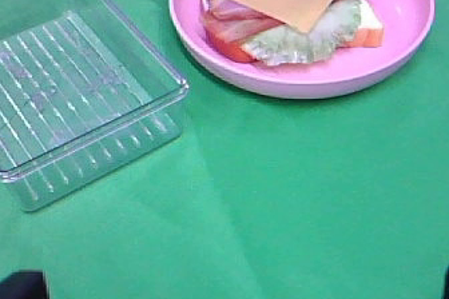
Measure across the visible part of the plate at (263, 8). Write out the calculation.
True size ≈ 20.7 cm
Opposite edges: (170, 8), (433, 8)
Apparent size = 433 - 170 = 263 px
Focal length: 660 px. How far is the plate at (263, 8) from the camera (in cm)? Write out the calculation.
Distance = focal length × true size / apparent size = 660 × 20.7 / 263 = 51.9 cm
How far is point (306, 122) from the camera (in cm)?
48.0
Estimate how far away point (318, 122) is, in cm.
48.0
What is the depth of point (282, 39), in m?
0.502
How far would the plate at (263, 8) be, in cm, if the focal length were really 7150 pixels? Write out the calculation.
Distance = focal length × true size / apparent size = 7150 × 20.7 / 263 = 562.8 cm
